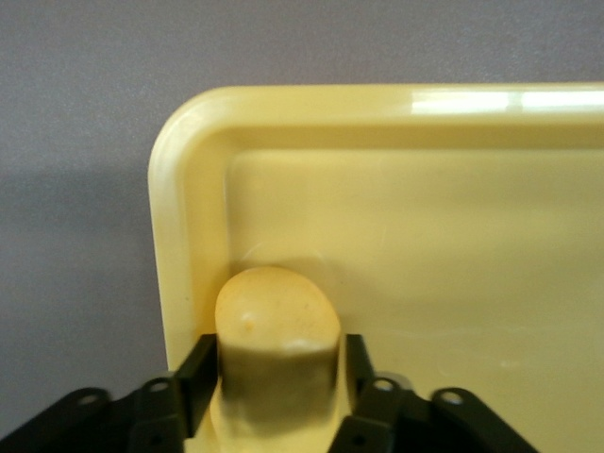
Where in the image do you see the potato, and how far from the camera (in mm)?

x=279, y=316, 152 mm

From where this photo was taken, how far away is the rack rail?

No rack rail in this image.

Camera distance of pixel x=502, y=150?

171 mm.

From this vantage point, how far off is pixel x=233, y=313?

153 mm.

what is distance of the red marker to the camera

Red marker not found.

